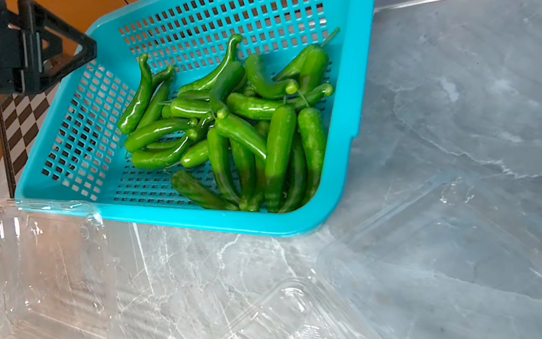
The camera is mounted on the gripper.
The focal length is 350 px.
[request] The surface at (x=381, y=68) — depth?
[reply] The surface at (x=381, y=68) sits 37.5 cm from the camera.
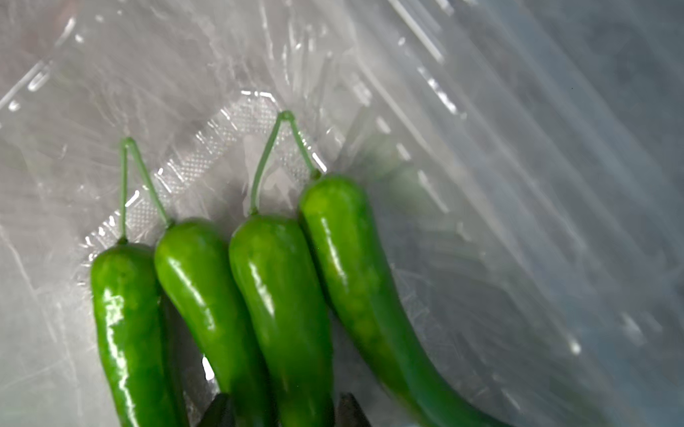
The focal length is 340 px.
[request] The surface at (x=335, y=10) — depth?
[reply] The surface at (x=335, y=10) sits 11.7 cm from the camera.
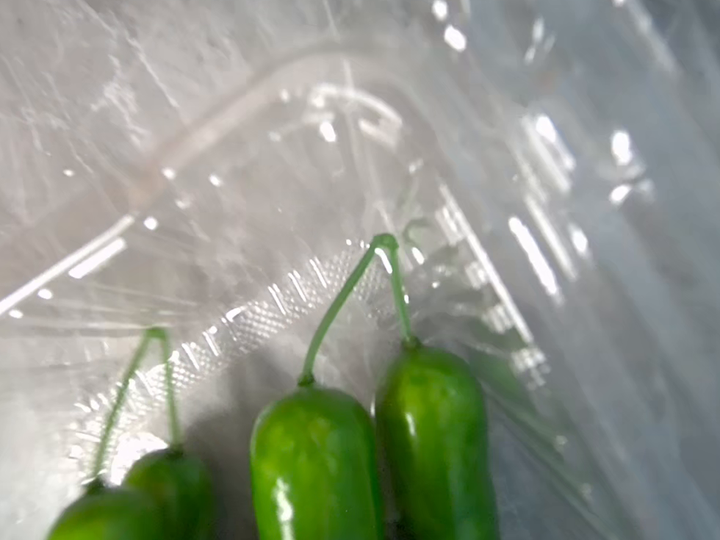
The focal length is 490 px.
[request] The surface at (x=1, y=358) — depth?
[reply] The surface at (x=1, y=358) sits 13.0 cm from the camera.
